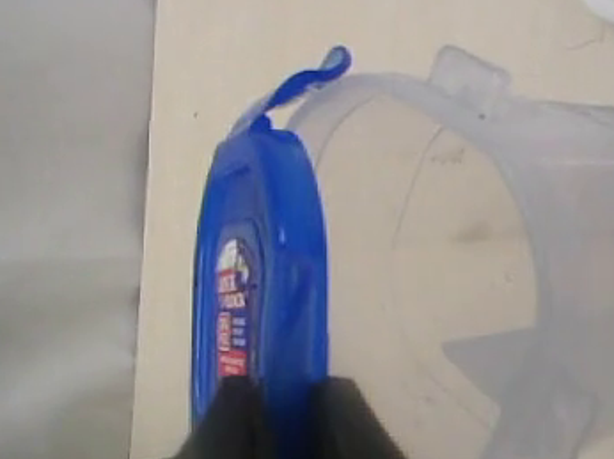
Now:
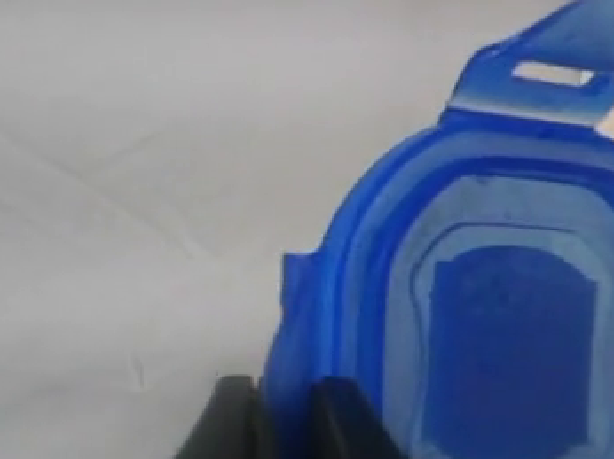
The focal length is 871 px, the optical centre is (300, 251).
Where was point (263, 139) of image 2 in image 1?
out of view
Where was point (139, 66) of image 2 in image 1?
out of view
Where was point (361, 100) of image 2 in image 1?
out of view
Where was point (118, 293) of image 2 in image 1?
out of view
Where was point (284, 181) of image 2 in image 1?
out of view
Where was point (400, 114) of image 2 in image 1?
out of view
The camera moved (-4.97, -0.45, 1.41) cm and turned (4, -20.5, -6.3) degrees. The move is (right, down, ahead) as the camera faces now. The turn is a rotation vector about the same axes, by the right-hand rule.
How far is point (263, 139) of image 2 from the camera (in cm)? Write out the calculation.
Same point in image 1: out of view, so can't triangulate
Estimated depth ≈ 53.0 cm
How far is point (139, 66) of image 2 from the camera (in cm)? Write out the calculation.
Same point in image 1: out of view, so can't triangulate
Estimated depth ≈ 50.7 cm
